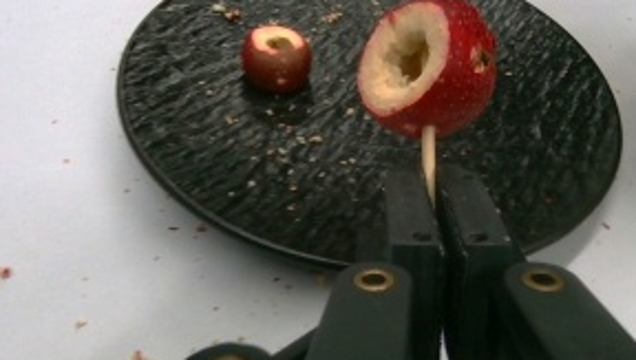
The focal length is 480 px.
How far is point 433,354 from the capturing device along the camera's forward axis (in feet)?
0.256

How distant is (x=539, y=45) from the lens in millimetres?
228

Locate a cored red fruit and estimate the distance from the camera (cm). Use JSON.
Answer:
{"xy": [429, 67], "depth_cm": 8.5}

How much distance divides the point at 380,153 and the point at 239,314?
0.080 metres

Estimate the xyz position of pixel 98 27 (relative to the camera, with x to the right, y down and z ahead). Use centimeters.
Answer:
(-10.8, -7.6, 25.0)

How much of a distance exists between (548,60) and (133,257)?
0.200 m

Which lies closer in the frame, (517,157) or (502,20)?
(517,157)

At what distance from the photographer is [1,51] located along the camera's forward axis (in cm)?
23.4

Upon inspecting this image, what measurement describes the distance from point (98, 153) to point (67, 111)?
0.030 meters

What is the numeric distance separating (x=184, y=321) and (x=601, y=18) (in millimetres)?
299

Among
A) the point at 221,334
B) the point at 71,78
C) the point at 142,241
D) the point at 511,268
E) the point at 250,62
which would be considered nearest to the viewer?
the point at 511,268

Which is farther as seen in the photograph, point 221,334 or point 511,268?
point 221,334

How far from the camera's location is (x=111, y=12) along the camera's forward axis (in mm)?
259

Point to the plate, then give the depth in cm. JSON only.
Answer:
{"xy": [526, 133], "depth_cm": 19.4}

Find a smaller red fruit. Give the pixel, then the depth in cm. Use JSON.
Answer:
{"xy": [277, 56], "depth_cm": 19.7}

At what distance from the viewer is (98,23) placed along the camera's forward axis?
25.3cm

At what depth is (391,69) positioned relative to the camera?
0.094 meters

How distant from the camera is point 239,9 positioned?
239 millimetres

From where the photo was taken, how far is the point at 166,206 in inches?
7.07

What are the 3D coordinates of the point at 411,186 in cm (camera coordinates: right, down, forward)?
(1.9, 0.1, 9.5)
